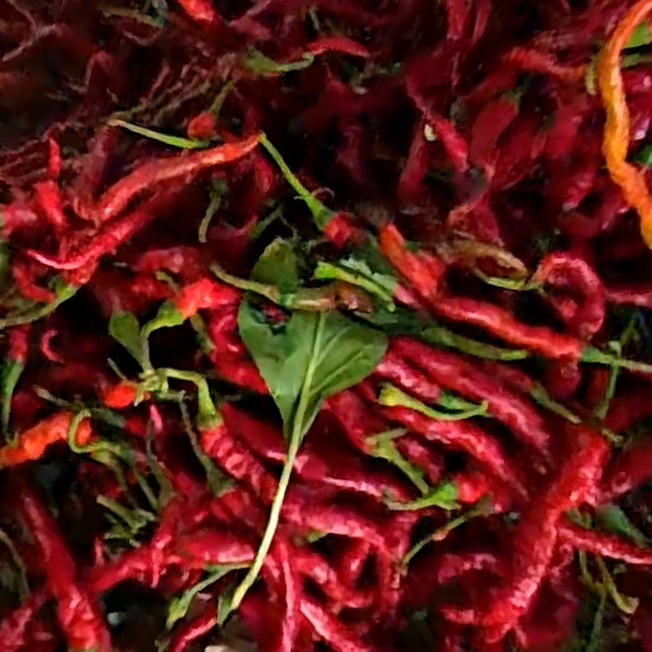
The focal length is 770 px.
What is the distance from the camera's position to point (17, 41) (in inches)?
19.71

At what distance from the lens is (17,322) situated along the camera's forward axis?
363mm

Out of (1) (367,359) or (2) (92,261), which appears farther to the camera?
(2) (92,261)

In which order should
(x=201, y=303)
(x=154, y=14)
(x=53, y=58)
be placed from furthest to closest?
(x=53, y=58) > (x=154, y=14) > (x=201, y=303)

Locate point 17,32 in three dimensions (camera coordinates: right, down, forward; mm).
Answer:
(-210, -200, 499)

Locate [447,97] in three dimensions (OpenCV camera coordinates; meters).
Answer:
(0.064, -0.121, 0.405)

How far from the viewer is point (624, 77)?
1.111ft

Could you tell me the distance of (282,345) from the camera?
0.31 metres

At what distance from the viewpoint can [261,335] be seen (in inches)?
12.07

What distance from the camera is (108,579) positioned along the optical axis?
0.33 meters

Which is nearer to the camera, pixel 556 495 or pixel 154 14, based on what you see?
pixel 556 495

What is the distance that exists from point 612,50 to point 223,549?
10.18 inches

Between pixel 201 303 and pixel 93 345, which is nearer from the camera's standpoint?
pixel 201 303

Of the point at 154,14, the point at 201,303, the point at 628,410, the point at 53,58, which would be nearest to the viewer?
the point at 201,303

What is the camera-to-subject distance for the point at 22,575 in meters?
0.36

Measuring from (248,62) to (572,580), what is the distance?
0.30 meters

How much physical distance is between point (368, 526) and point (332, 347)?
0.08 metres

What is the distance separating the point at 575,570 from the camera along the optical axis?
362 millimetres

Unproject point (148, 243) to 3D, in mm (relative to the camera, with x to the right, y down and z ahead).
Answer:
(-82, -38, 351)

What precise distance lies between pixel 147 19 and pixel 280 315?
0.26m

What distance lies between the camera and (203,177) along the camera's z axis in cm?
35.1

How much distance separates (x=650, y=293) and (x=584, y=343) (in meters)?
0.04

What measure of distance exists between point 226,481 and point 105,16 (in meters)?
0.32
